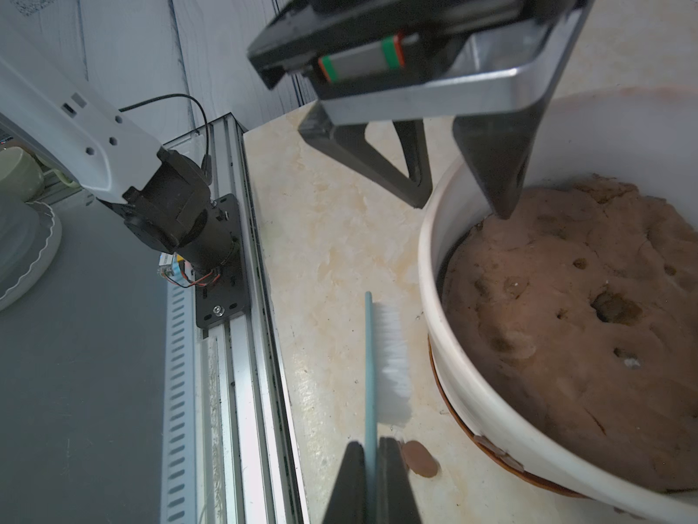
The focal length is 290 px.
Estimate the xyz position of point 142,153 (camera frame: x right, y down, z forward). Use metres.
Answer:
(-0.189, -0.093, 0.287)

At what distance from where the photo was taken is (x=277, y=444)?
0.29 meters

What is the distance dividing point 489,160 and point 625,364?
13.0 centimetres

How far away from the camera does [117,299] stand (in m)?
0.45

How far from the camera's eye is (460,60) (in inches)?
3.03

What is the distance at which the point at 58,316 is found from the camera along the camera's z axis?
463mm

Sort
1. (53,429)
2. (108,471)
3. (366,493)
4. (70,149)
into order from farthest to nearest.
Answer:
(53,429) → (108,471) → (70,149) → (366,493)

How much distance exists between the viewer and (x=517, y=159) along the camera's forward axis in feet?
0.33

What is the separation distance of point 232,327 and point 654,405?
1.243 feet

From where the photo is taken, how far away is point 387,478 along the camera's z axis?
69mm

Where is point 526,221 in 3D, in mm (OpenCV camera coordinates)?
(120, -25, 191)

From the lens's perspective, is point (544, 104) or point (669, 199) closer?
point (544, 104)

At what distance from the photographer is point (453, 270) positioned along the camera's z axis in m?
0.19

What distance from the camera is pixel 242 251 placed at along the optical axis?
0.41 m

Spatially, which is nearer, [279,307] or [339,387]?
[339,387]

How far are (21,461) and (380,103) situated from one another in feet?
1.81

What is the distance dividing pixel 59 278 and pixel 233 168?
32.3cm

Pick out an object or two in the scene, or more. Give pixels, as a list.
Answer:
- teal brush [385, 363]
